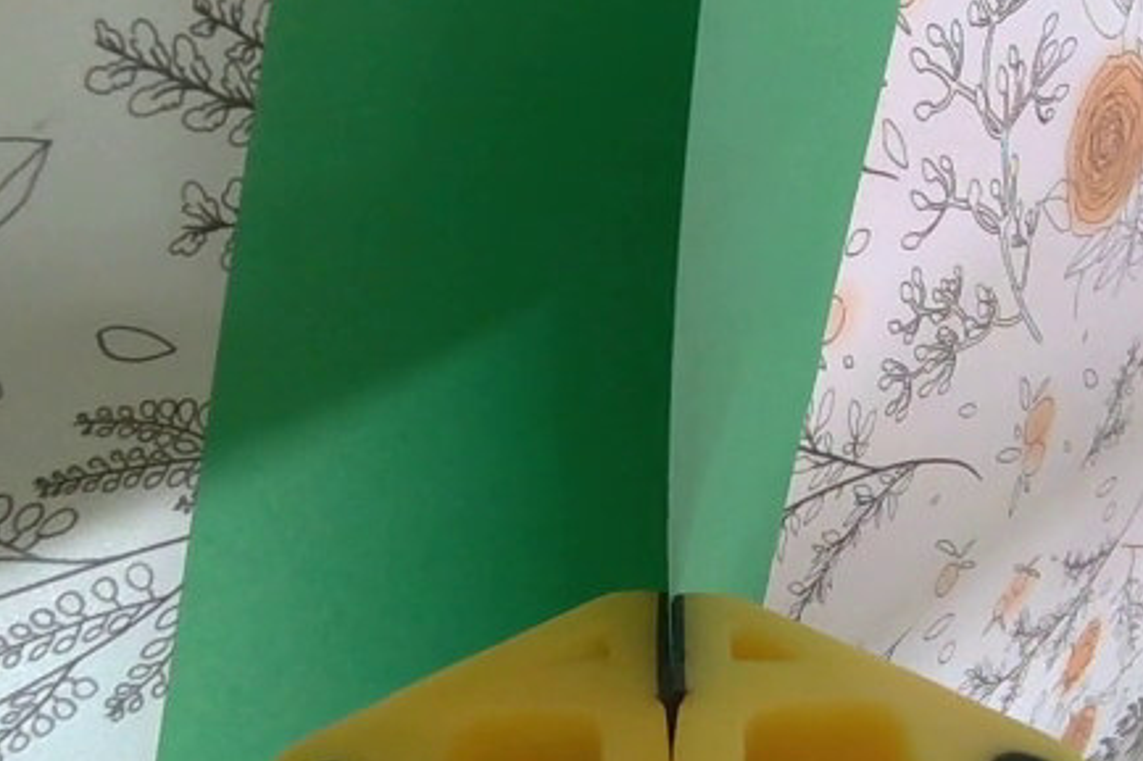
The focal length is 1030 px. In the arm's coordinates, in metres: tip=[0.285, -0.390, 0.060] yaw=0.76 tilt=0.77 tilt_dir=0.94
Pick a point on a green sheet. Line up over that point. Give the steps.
Green sheet: pixel (441, 409)
Where the gripper would land: (434, 483)
Offset right in the picture: about 0.002 m
Offset up in the picture: about 0.009 m
Picture right, in the arm's axes = (cos(yaw), sin(yaw)) = (cos(0.76), sin(0.76)) = (0.725, 0.689)
Picture up, in the arm's axes = (-sin(yaw), cos(yaw)) = (-0.689, 0.725)
Move = offset right * picture right + offset up * picture up = 0.002 * (0.725, 0.689) + 0.009 * (-0.689, 0.725) = (-0.005, 0.008) m
Goal = tip + move = (0.285, -0.390) + (-0.005, 0.008) = (0.280, -0.382) m
Length of the move = sqrt((-0.005)^2 + 0.008^2) = 0.009 m
Lined up before moving (within 0.02 m)? 0.009 < 0.02, so yes
